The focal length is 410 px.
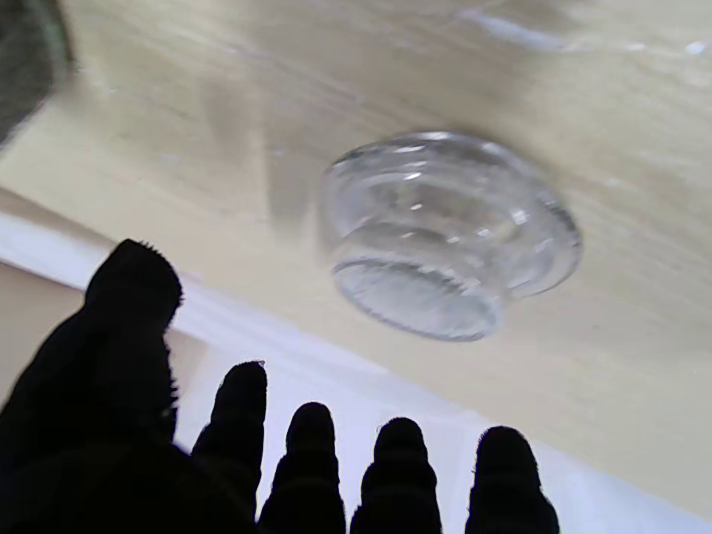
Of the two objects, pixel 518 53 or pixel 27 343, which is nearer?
pixel 518 53

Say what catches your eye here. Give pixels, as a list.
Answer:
- clear glass lid [448, 229]

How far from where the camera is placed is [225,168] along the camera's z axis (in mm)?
214

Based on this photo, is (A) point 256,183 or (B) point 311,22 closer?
(B) point 311,22

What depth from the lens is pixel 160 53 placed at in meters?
0.155

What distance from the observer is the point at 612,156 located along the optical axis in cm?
13.3

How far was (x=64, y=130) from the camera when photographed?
25.2 cm

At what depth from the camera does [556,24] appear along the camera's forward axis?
0.106 m

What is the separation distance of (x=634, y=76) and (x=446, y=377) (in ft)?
1.072

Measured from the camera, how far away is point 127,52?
16.0 cm

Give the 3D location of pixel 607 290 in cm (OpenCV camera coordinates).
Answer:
(11.1, 1.1, 19.5)

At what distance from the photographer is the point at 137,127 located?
0.209 metres

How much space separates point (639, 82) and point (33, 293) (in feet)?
1.645

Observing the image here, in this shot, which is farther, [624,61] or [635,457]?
[635,457]

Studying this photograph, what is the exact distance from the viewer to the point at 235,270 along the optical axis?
0.355 m

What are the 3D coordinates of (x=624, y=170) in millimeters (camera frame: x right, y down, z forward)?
(83, -30, 136)

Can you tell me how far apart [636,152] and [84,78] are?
23.3cm

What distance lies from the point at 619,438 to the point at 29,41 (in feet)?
1.572
